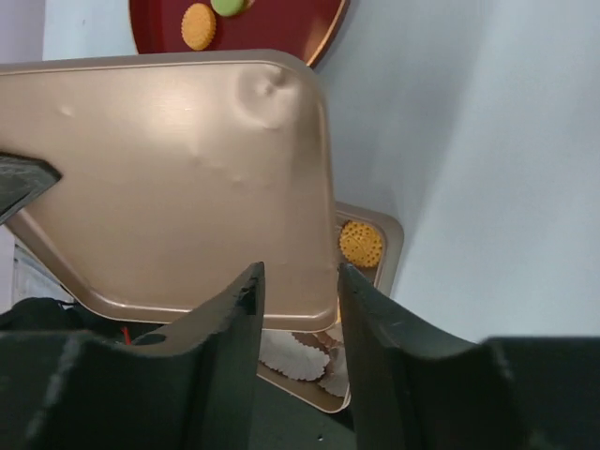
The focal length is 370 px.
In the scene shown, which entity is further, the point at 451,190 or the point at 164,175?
the point at 451,190

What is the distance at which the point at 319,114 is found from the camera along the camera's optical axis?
14.8 cm

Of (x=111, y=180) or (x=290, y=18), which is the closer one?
(x=111, y=180)

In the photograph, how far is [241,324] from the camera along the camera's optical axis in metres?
0.10

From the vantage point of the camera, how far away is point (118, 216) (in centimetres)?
20.7

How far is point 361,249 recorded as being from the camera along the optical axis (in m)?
0.34

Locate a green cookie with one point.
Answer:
(228, 4)

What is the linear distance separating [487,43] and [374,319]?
0.29 metres

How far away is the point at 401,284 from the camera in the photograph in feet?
1.13

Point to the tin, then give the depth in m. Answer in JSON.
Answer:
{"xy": [385, 239], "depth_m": 0.292}

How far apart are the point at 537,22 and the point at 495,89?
0.05 metres

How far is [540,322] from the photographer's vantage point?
0.29 meters

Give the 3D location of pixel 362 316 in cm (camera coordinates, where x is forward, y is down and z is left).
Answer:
(9.1, 2.2, -1.5)

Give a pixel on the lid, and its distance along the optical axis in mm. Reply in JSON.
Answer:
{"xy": [178, 169], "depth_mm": 178}

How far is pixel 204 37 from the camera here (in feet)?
1.34

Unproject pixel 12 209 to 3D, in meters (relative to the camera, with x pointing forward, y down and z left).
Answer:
(0.193, -0.010, 0.156)

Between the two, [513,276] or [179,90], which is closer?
[179,90]

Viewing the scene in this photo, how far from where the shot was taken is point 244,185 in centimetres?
18.0

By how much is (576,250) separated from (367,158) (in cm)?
18.4

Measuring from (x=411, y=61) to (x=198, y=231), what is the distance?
0.790 feet
